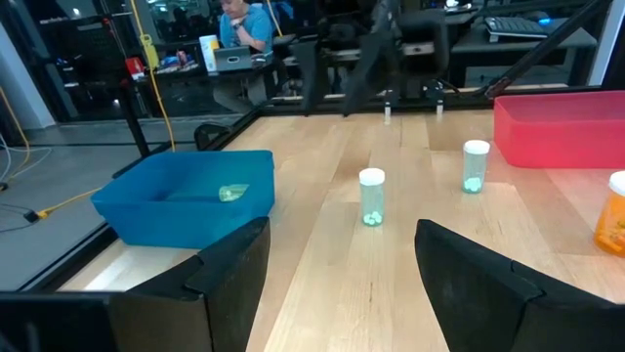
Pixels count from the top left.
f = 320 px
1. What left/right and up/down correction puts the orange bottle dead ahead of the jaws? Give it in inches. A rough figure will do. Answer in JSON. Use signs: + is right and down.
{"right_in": 10, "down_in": 4}
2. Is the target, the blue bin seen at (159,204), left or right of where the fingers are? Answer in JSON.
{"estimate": "left"}
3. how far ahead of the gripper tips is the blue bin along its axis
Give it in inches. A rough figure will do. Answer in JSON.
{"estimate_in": 8}
